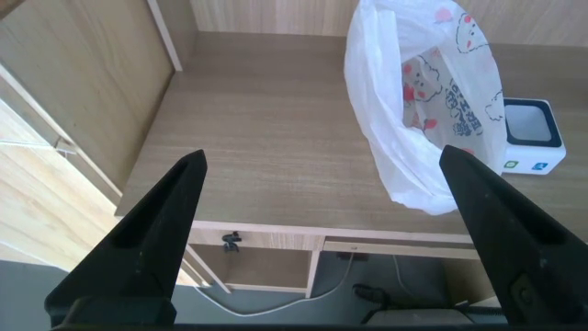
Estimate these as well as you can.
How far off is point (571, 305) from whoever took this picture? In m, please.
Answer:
approximately 0.069 m
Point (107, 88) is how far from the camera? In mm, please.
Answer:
approximately 426 mm
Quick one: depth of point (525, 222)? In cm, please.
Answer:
approximately 8.8 cm
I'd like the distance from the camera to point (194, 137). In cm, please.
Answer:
approximately 50.1 cm
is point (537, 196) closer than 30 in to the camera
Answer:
yes
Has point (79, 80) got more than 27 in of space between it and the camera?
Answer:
no
